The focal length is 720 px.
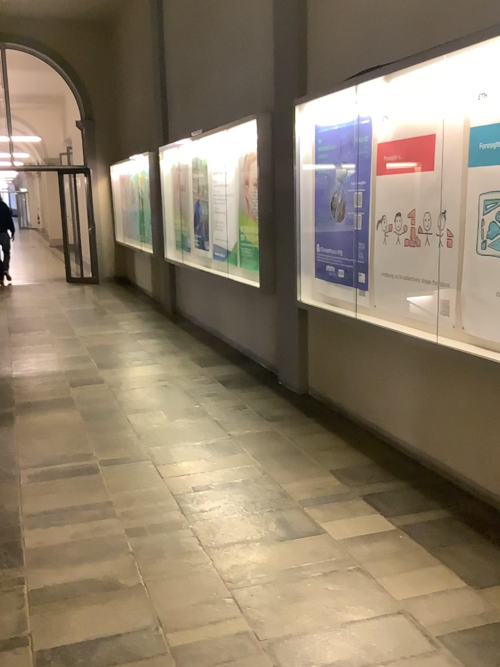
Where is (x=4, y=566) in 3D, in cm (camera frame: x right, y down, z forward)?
(-105, 100, 304)

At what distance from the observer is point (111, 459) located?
169 inches

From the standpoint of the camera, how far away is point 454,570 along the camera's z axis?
2.95 meters

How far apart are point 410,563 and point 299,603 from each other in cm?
57

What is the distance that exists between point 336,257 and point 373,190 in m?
0.57

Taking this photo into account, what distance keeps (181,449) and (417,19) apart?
110 inches

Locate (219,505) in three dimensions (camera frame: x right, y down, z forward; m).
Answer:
(-0.16, 0.88, 3.62)

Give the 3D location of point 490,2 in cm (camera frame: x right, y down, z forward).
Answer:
(109, -150, 327)

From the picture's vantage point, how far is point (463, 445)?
12.3 ft

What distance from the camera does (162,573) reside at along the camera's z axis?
2967 mm

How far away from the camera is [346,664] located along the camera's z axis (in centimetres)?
236

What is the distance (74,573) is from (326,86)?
11.3 ft

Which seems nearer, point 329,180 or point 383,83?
point 383,83

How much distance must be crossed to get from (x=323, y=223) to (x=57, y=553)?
275cm

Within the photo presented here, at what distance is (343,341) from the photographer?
5.00 metres

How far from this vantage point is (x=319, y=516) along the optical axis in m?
3.49

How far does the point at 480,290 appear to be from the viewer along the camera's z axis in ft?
11.3

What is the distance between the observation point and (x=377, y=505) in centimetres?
360

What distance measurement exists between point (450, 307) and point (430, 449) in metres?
0.88
